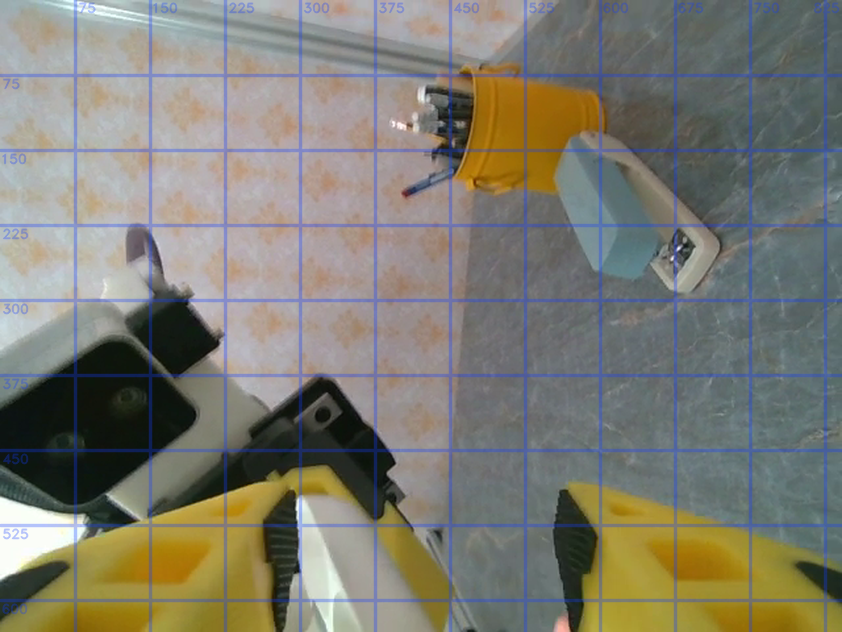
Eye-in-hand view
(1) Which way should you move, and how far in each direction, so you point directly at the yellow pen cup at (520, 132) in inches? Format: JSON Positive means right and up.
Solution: {"right_in": 2.9, "up_in": 0.9}
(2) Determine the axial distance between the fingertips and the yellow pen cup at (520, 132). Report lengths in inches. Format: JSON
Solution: {"estimate_in": 14.1}
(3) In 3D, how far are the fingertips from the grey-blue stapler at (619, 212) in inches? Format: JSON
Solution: {"estimate_in": 10.0}
